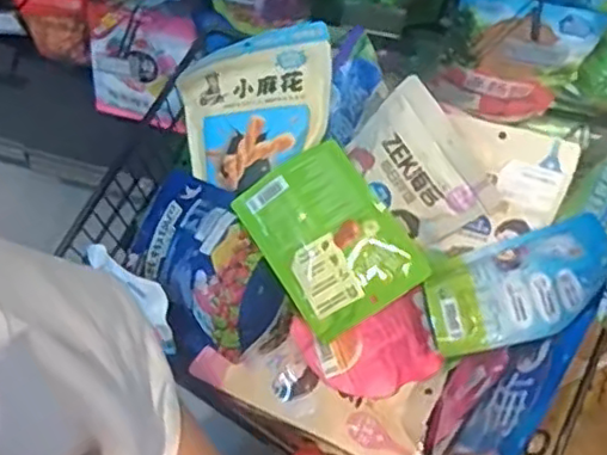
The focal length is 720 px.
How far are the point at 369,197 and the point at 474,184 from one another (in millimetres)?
104

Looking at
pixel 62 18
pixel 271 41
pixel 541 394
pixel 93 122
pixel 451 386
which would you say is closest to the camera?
pixel 541 394

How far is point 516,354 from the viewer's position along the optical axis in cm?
66.2

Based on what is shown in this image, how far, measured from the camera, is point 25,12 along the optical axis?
1378mm

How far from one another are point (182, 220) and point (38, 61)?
101.9 cm

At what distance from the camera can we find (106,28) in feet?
4.543

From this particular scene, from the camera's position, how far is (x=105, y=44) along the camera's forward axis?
140.3cm

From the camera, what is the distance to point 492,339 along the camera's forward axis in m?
0.647

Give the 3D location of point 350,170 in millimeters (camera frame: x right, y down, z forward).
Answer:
(48, -58, 729)

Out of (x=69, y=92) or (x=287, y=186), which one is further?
(x=69, y=92)

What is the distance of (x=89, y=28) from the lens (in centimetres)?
139.0

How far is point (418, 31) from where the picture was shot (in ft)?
4.320

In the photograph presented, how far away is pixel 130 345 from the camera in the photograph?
360 millimetres

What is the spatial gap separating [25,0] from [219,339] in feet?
2.997

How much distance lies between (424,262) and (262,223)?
16.8 centimetres

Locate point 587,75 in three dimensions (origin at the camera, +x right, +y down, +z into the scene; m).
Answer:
(0.428, -0.229, 1.094)

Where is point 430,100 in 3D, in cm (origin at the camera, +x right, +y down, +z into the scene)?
(12.3, -12.3, 69.8)

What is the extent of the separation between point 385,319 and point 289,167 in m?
0.179

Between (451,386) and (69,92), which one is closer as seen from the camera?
(451,386)

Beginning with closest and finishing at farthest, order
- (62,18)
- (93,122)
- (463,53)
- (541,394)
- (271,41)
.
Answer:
(541,394) < (271,41) < (463,53) < (62,18) < (93,122)

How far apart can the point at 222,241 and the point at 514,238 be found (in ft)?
0.983

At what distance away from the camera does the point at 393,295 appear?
2.329 feet

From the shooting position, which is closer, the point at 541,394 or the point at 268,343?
the point at 541,394
